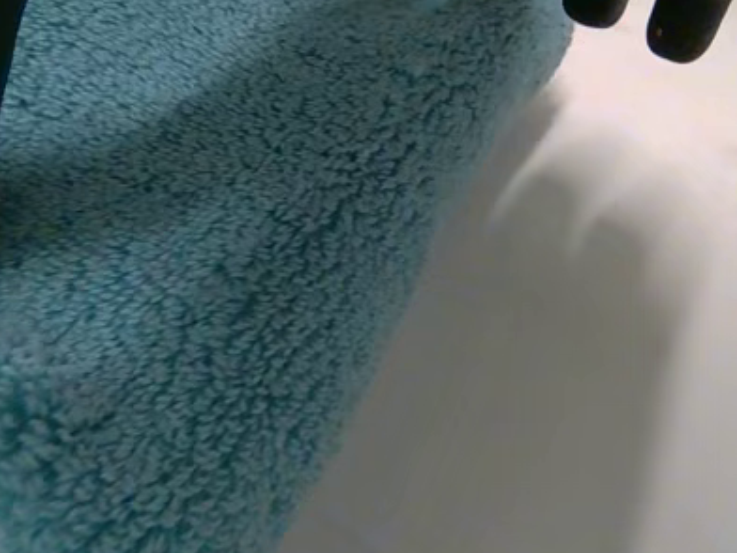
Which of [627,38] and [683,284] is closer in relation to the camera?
[683,284]

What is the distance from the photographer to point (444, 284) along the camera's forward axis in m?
0.271

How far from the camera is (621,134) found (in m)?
0.336

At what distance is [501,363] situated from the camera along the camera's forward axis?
250mm

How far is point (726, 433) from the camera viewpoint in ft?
0.794

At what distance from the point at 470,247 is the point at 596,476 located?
9.5 centimetres

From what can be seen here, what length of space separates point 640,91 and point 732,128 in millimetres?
46

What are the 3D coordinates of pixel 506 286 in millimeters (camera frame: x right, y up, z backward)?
(50, -3, -272)

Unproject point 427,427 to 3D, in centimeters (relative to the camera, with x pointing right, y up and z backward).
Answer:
(1.8, -4.6, -23.2)

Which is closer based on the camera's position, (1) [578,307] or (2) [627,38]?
(1) [578,307]

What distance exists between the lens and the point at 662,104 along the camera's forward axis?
1.163 feet

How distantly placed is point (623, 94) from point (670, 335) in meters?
0.143

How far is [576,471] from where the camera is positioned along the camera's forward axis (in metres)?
0.228

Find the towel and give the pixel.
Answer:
(149, 252)

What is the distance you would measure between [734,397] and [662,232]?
0.247 feet

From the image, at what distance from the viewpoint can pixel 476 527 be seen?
0.214m

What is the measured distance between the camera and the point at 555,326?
0.861 feet
